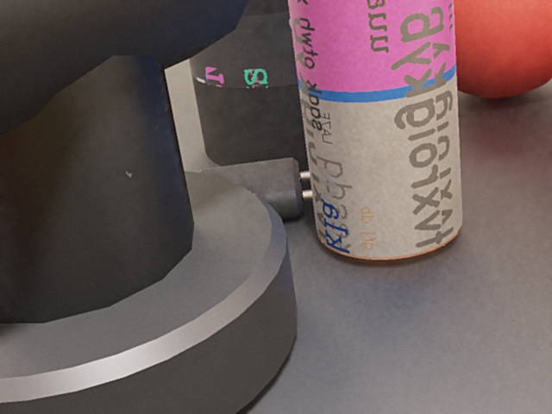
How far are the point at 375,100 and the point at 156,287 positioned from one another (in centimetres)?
9.1

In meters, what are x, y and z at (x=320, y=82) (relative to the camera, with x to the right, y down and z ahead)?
(0.014, -0.040, 0.273)

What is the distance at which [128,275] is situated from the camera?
229 mm

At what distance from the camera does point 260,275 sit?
235 millimetres

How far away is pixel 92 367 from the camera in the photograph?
8.06 inches

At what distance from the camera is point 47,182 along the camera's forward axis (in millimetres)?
210

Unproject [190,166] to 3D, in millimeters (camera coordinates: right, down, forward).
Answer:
(-40, -19, 403)

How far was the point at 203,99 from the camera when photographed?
0.388m

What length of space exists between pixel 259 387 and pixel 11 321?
0.225 feet

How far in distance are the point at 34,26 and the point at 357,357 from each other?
132 mm

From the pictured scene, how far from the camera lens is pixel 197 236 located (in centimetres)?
25.8

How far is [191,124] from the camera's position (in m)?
0.455

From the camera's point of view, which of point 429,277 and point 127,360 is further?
point 429,277

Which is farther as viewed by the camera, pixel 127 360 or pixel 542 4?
pixel 542 4

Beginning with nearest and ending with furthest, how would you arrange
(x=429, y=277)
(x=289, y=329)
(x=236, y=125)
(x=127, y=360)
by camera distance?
(x=127, y=360)
(x=289, y=329)
(x=429, y=277)
(x=236, y=125)

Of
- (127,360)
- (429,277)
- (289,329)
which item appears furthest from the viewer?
(429,277)

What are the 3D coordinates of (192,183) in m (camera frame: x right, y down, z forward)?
(-0.029, -0.008, 0.295)

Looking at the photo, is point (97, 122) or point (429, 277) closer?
point (97, 122)

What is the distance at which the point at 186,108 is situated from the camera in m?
0.481

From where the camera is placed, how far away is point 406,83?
0.266 meters

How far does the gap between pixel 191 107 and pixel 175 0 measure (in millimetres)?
269

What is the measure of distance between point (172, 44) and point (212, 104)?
15.4cm
